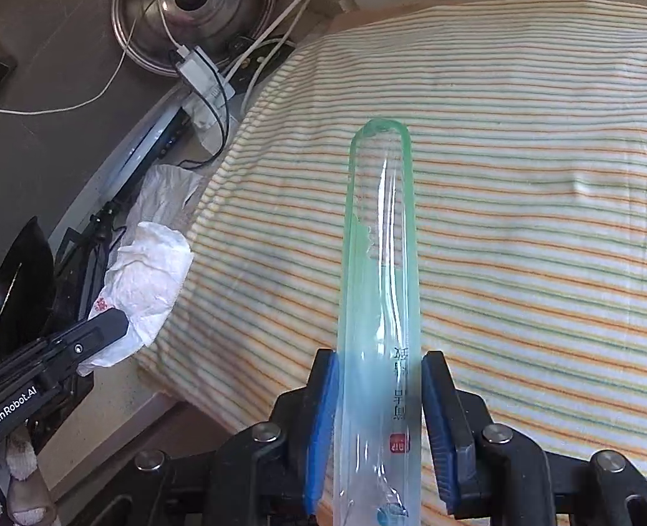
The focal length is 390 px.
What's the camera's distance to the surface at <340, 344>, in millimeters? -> 122 millimeters
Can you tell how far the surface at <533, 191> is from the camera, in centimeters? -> 20.1 centimeters
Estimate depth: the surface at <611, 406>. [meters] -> 0.126 meters
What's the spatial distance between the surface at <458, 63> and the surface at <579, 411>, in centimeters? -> 29.0 centimeters
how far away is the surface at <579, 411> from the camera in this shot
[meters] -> 0.133 meters
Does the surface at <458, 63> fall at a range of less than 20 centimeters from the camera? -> No
